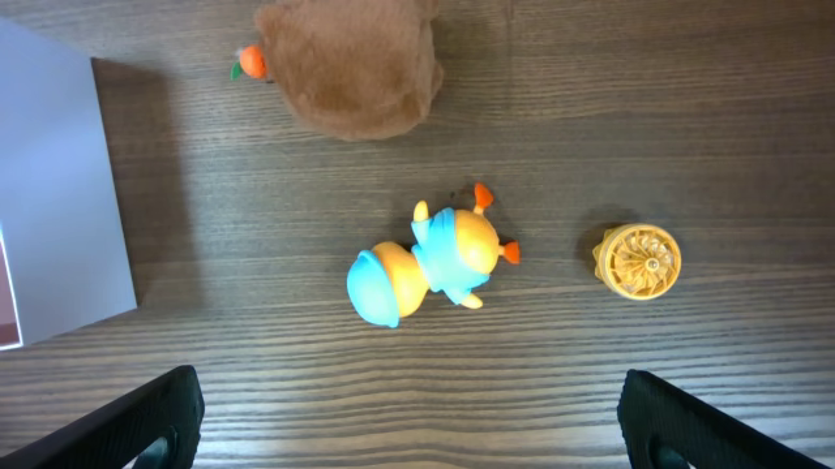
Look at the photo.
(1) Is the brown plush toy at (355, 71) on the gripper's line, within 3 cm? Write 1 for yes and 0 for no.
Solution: 0
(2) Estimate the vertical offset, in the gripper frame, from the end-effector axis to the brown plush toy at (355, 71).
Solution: 5.7 cm up
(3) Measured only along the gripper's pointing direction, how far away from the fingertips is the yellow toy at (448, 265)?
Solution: About 16.1 cm
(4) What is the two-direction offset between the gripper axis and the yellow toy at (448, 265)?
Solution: 2.1 cm to the right and 5.7 cm down
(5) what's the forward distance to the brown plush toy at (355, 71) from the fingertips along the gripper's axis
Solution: About 15.9 cm
